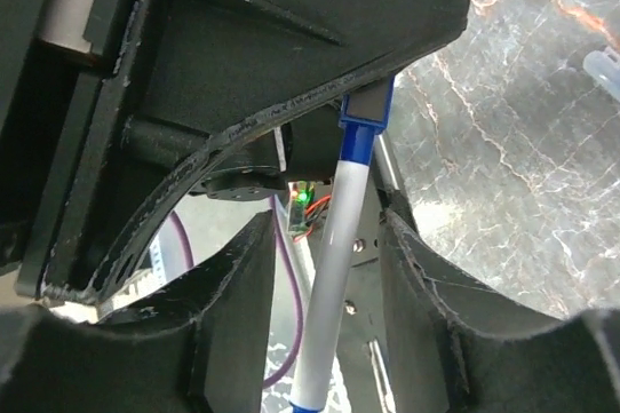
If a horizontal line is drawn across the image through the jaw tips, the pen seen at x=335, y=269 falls below it.
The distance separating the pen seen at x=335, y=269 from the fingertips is 1.9 cm.
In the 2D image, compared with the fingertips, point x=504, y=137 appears higher.
